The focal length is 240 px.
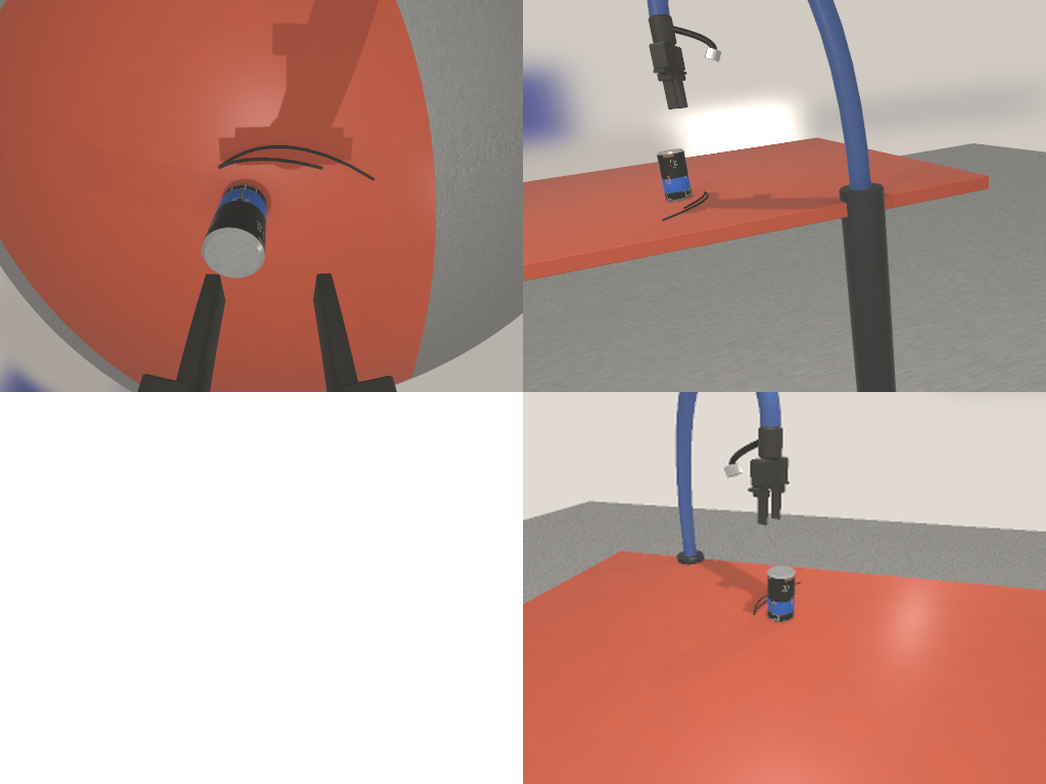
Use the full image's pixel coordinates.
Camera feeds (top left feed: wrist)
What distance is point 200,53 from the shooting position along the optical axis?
26.2 cm

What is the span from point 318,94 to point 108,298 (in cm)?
62.0

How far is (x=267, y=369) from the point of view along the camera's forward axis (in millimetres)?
569

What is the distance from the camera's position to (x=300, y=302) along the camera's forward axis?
0.431m

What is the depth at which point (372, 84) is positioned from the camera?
26.6cm

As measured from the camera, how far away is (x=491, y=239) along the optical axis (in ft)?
4.671

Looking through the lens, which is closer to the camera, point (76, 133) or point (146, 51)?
point (146, 51)

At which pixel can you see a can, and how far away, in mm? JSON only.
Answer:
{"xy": [237, 233], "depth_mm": 224}

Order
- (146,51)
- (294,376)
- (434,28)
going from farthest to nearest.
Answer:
1. (434,28)
2. (294,376)
3. (146,51)

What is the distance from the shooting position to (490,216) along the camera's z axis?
52.18 inches

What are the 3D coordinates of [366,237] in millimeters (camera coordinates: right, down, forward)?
(171, 70, 364)

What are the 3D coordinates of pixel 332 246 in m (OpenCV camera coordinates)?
(0.115, 0.082, 0.372)

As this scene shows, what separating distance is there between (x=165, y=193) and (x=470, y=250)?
2314 millimetres

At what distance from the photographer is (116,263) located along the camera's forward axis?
415 millimetres

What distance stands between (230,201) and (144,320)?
0.455 m

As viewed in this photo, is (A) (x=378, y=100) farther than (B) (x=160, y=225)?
No

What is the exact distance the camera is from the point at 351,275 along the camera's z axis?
399 mm

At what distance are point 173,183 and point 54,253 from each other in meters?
0.431
